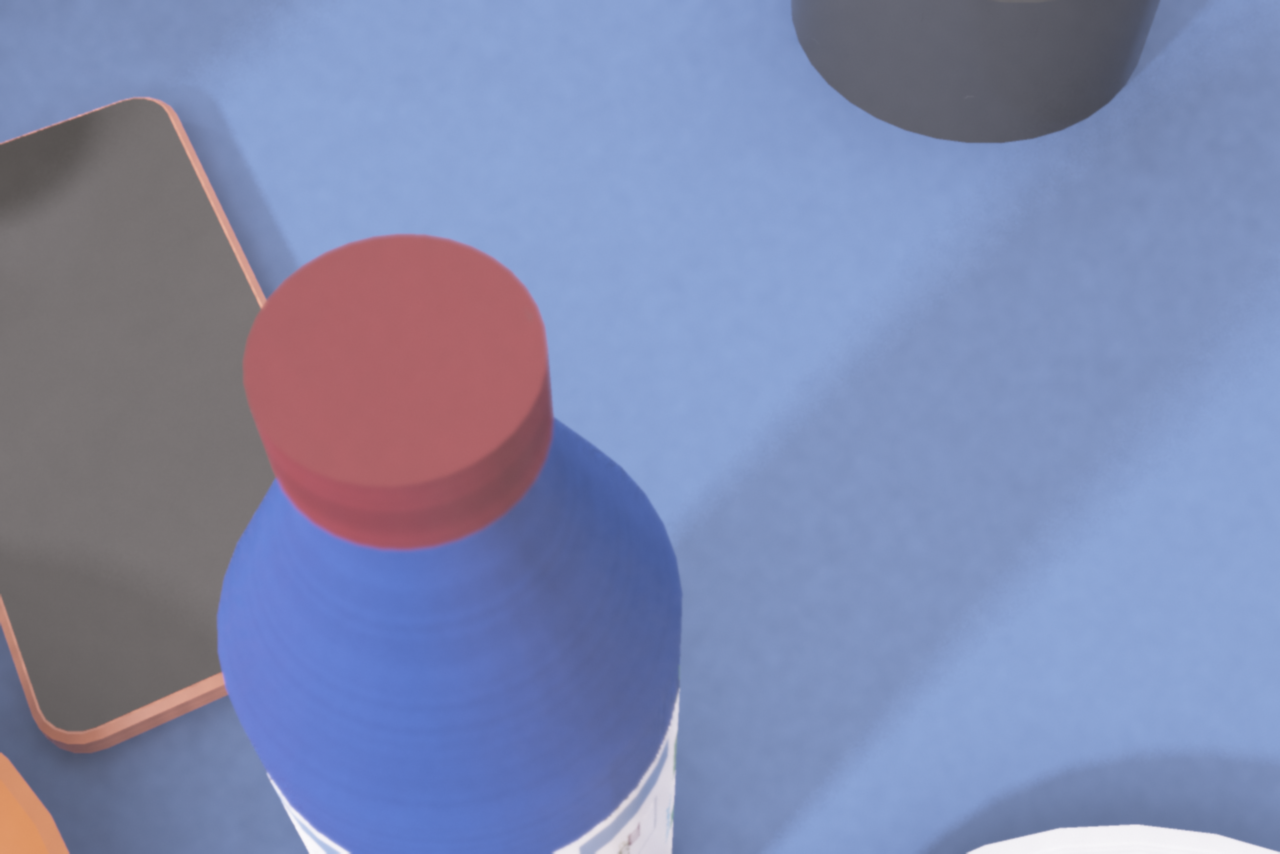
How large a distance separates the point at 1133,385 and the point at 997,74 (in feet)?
0.266

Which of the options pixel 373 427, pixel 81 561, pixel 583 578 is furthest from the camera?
pixel 81 561

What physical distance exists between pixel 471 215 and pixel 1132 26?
165mm

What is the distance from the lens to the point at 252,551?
201mm

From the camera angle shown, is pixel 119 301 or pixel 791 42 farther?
pixel 791 42

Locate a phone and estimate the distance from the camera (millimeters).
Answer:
(120, 421), 374 millimeters

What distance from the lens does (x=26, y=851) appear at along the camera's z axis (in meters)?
0.303

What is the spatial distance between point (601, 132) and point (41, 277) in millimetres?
139

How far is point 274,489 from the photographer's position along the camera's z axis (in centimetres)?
19.6

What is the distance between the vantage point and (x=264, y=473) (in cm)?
36.8

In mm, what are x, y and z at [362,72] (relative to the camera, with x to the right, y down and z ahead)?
(-71, -91, 439)

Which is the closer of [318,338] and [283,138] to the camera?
[318,338]

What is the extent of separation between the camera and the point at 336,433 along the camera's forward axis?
16.4cm

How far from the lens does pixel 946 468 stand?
1.239ft

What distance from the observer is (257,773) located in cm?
34.1

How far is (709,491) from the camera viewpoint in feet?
1.229

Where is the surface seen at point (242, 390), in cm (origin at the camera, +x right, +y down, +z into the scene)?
(-8.8, -0.8, 37.9)

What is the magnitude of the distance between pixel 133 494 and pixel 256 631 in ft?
0.582
